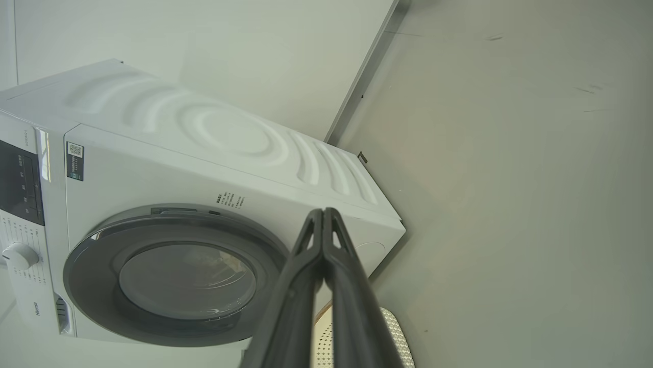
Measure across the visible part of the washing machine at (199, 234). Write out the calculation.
Physical span ~ 63.4 cm
Edges: (196, 346), (204, 96)
Span in the image = sqrt((204 - 196)**2 + (346 - 96)**2) = 250 px
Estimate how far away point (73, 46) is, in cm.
78.3
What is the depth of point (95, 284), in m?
0.464
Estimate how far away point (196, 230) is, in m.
0.456
